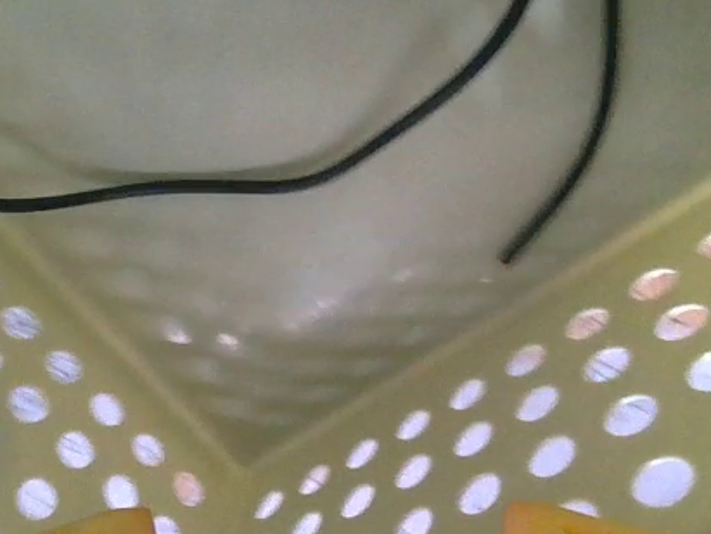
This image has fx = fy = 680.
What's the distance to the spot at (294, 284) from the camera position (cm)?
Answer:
17.0 centimeters
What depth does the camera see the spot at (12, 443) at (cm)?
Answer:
14.1 centimeters
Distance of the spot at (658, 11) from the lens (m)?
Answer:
0.139 meters
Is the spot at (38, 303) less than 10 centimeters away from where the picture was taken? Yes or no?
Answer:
no
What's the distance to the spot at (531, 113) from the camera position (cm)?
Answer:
14.8 centimeters
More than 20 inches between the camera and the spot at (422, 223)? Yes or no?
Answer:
no
